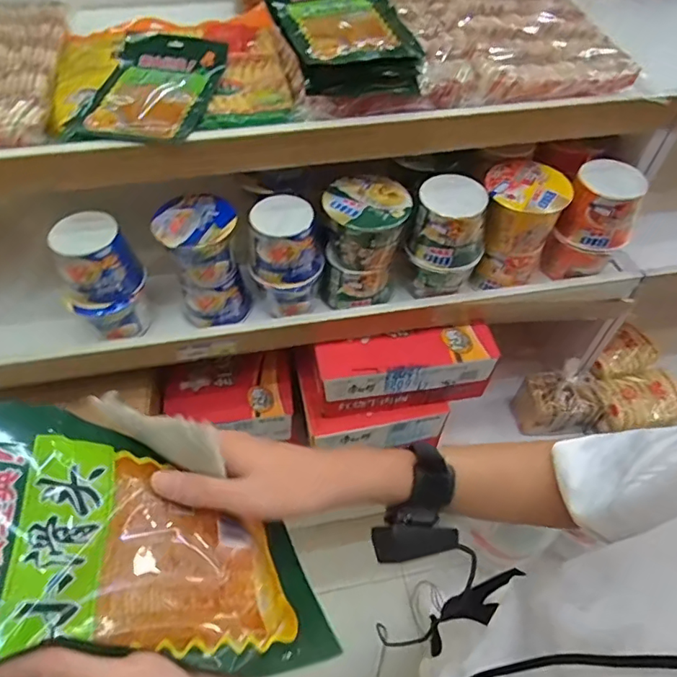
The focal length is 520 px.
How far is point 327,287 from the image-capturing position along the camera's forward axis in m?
0.991

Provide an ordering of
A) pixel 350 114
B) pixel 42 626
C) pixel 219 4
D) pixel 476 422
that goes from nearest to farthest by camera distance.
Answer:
pixel 42 626 → pixel 350 114 → pixel 219 4 → pixel 476 422

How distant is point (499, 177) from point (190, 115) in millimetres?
522

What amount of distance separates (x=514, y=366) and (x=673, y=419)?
38.0 cm

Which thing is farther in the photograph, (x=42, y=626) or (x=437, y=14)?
(x=437, y=14)

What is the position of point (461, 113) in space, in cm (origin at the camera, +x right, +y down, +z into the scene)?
(19.5, -35.8, 82.4)

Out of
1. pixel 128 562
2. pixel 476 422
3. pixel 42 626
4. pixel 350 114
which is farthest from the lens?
pixel 476 422

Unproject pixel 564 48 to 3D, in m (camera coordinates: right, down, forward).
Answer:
(0.393, -0.505, 0.900)

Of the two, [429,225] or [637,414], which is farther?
[637,414]

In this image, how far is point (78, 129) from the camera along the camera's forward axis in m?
0.763

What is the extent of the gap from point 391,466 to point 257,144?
639mm

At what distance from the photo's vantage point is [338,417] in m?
1.036

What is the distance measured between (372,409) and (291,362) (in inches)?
8.31

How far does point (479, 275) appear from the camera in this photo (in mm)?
993

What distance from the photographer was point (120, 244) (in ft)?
2.831

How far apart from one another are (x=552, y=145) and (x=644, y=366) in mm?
686

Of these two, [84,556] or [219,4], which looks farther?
[219,4]

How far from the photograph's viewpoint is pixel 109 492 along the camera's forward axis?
0.342 metres

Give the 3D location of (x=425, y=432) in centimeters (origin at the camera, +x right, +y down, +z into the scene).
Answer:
(19.1, 20.6, 112.8)

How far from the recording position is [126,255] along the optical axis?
882 mm

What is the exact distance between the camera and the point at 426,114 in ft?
2.718

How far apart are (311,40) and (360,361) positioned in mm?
544

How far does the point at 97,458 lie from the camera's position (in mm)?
352
